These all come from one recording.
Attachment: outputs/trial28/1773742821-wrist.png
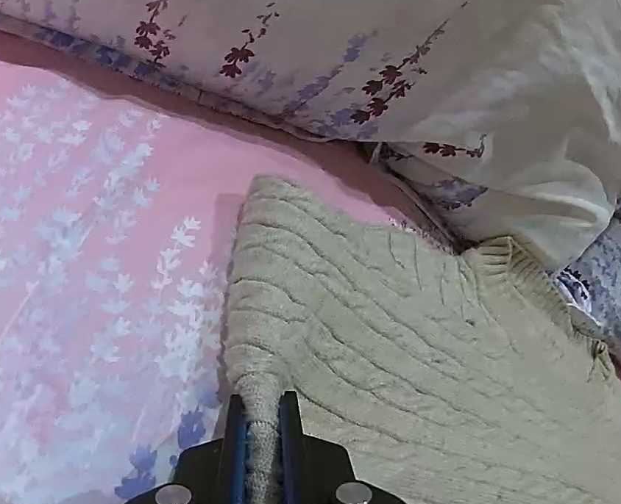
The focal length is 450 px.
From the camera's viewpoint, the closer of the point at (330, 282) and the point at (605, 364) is the point at (330, 282).
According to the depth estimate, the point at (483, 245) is 25.7 centimetres from the camera.
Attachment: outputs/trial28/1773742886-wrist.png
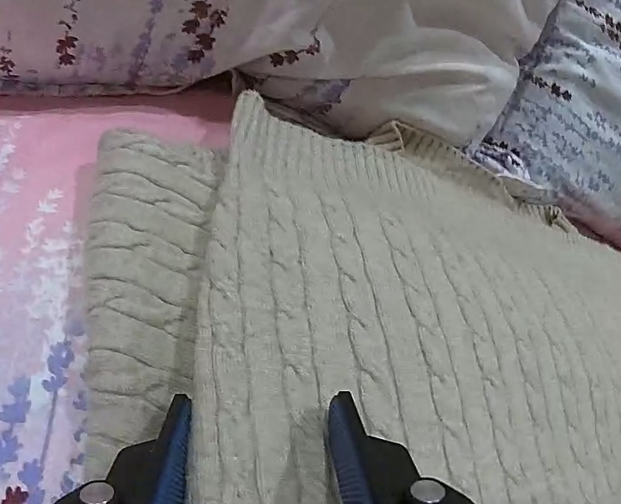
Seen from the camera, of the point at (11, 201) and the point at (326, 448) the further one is the point at (11, 201).
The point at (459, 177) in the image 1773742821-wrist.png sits 22.7 centimetres from the camera.
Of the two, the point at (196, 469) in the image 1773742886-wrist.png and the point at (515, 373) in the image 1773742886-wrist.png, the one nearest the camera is the point at (196, 469) in the image 1773742886-wrist.png.
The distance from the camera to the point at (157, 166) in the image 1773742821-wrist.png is 16.4 centimetres.
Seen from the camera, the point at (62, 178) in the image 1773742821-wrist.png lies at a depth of 13.5 centimetres.
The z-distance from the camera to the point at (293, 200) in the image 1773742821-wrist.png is 17.1 centimetres.
